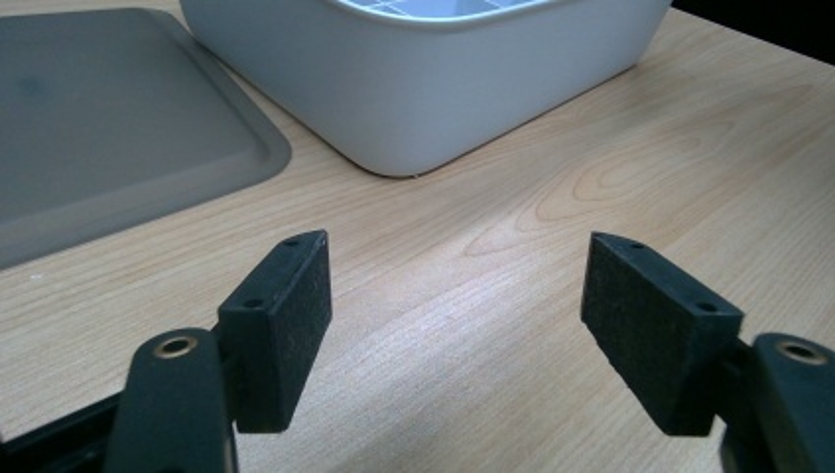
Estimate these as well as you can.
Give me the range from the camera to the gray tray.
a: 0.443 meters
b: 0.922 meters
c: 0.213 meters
c

